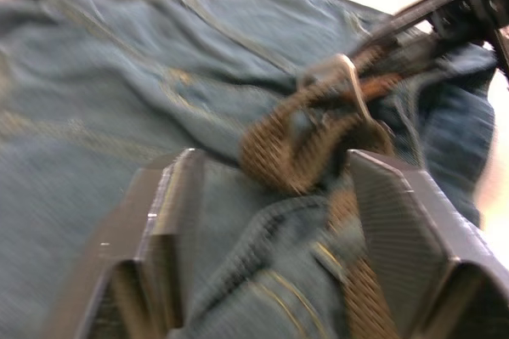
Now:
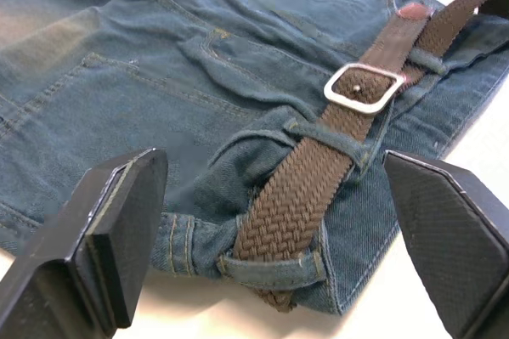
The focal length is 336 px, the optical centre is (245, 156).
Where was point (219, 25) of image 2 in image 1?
[174, 64]
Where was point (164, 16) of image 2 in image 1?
[102, 54]
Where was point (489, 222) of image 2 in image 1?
on the gripper
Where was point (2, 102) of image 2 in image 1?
out of view
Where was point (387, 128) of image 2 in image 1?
hidden
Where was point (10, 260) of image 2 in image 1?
out of view
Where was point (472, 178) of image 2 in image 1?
on the gripper
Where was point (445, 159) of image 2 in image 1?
hidden
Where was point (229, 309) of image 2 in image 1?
out of view
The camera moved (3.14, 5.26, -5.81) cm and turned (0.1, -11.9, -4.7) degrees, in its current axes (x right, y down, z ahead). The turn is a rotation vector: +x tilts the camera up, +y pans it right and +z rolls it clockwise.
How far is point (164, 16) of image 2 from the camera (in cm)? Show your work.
Match in image 1: (102, 54)
Lens distortion: small
Corrected for the turn = (102, 54) rotated by (-0.1, 11.9, 4.7) degrees = (187, 53)
Parallax in y = 53 - 16 = 37 px
Pixels from centre = 53 - 156 = -103 px
Depth = (focal length * move down - pixels from centre * move ahead) / parallax = (336 * 5.26 - (-103) * (-5.81)) / 37 = (1767.36 - 598.43) / 37 = 1168.93 / 37 = 31.6 cm
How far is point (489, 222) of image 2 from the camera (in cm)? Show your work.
Match in image 1: it moves with the camera, so can't triangulate
Depth ~ 6.2 cm
